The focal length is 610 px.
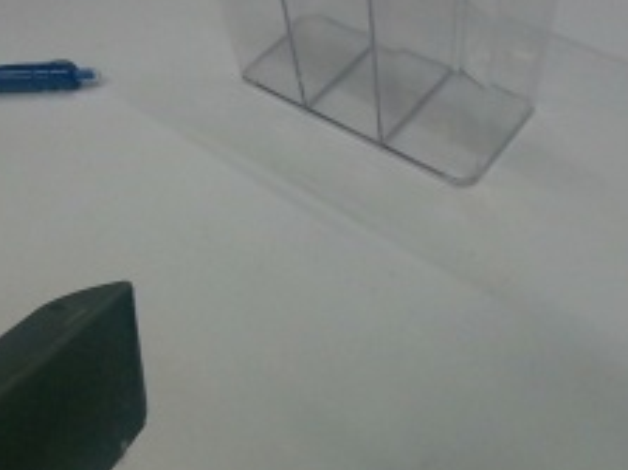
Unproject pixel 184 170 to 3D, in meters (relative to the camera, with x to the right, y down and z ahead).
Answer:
(-0.053, -0.027, 0.266)

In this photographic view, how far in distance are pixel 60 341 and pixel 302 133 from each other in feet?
0.675

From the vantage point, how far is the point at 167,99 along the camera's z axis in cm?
29.4

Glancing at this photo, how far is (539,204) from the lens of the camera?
0.756ft

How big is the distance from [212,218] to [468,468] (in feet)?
0.444

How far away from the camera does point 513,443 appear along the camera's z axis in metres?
0.179

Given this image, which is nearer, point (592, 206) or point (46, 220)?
point (592, 206)

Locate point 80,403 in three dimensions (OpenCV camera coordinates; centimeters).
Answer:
(-2.8, 2.0, 7.5)

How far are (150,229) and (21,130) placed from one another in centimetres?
9.3

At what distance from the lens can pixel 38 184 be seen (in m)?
0.272

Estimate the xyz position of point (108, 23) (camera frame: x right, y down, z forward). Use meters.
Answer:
(-0.105, -0.110, 0.336)

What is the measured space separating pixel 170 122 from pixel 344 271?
0.378ft

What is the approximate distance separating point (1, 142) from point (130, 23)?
9.2 centimetres

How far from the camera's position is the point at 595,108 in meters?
0.256

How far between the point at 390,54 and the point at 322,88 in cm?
4.9

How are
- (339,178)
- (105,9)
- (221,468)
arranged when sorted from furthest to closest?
(105,9) → (339,178) → (221,468)

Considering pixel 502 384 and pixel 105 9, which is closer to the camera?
pixel 502 384

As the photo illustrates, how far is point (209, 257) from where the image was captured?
0.237 m

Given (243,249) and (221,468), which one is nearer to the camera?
(221,468)

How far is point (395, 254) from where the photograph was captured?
22.6 cm

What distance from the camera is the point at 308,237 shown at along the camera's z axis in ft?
0.774

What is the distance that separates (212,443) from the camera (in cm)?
19.3

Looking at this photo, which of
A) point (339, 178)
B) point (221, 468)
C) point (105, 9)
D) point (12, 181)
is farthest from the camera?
point (105, 9)
